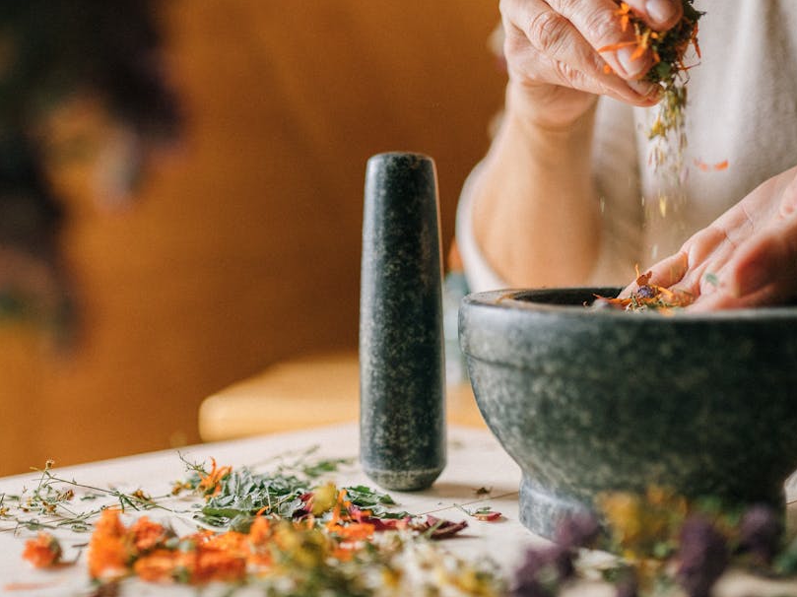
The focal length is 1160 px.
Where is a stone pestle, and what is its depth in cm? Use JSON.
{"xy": [401, 325], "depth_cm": 53.7}
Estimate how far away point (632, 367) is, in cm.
40.8
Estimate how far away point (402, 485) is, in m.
0.540
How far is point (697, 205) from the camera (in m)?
0.723
